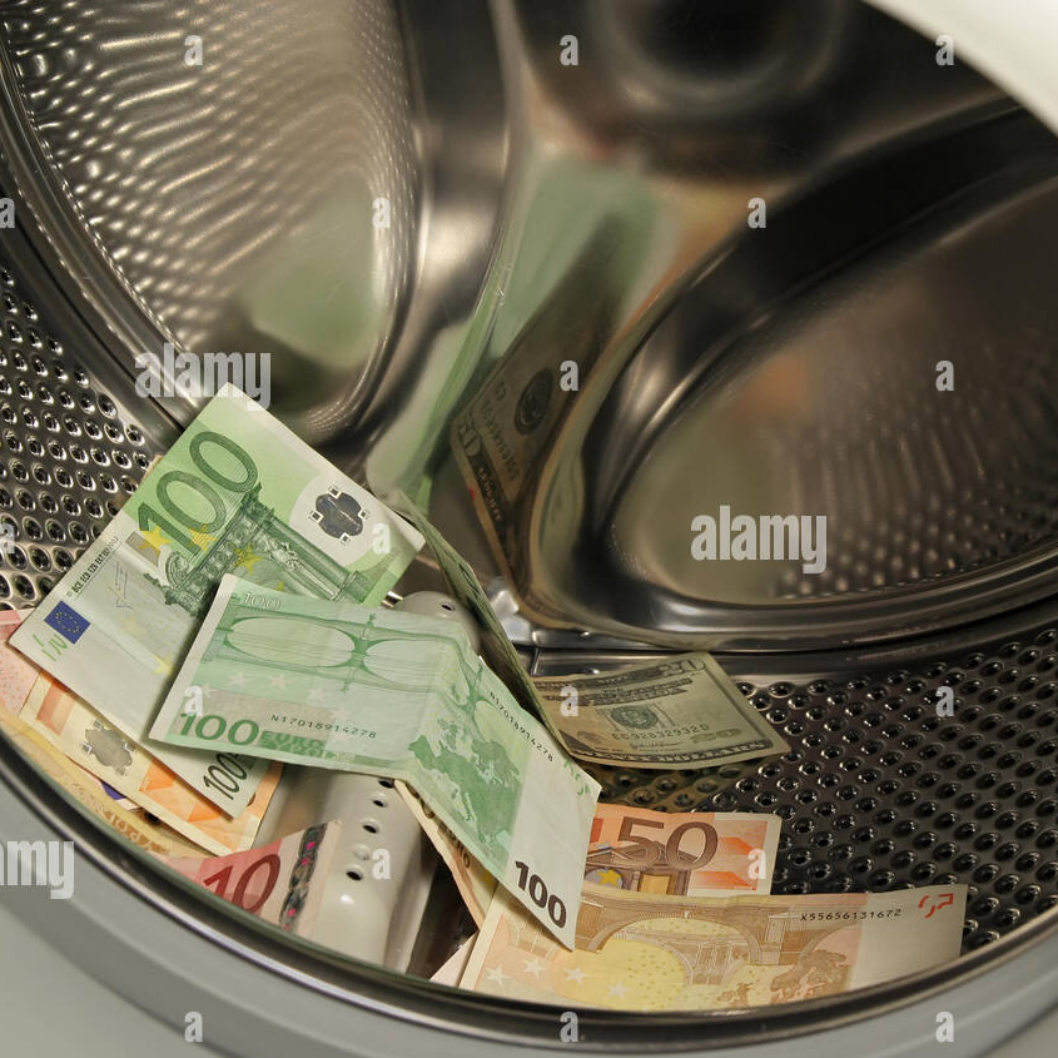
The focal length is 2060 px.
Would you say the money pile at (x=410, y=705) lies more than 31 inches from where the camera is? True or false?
False.
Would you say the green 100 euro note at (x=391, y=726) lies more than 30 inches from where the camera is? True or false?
False.
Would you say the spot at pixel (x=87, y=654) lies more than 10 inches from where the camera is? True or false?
True.
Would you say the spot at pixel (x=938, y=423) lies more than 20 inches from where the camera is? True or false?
True.
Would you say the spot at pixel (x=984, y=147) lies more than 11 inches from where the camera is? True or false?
True.
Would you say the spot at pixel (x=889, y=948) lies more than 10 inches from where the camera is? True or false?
True.
